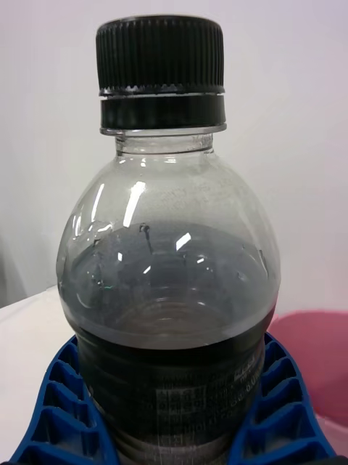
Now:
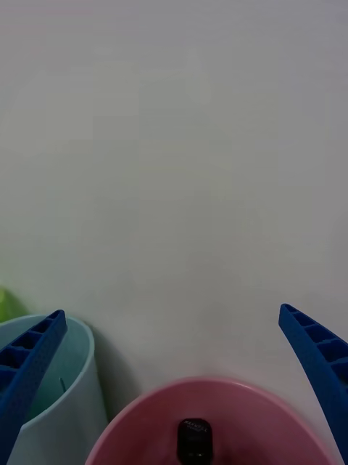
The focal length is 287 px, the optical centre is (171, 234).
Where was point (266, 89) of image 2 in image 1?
out of view
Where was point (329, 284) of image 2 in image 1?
out of view
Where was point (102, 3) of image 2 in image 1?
[279, 54]
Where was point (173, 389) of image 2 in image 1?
[304, 317]
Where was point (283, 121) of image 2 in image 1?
out of view
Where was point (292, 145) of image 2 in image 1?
out of view
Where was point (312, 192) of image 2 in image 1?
out of view
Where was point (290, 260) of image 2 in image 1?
out of view
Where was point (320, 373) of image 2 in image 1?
on the gripper
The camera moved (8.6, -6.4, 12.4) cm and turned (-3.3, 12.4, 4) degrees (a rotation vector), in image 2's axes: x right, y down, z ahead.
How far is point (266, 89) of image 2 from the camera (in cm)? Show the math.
Same point in image 1: out of view, so can't triangulate
Depth by eye ≈ 16.3 cm
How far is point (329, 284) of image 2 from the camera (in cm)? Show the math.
Same point in image 1: out of view, so can't triangulate
Depth by eye ≈ 18.1 cm
